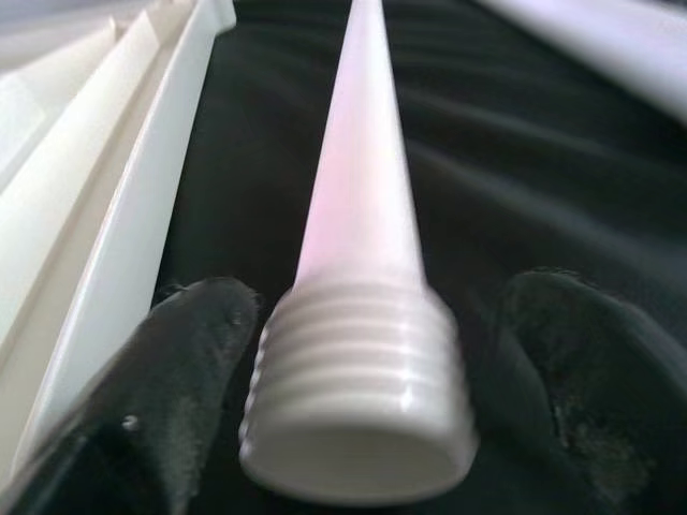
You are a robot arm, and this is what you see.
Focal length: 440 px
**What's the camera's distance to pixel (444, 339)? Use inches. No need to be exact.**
Pixel (444, 339) lies at roughly 3in from the camera.

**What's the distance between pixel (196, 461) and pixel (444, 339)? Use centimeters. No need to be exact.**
Pixel (444, 339) lies at a distance from pixel (196, 461) of about 5cm.

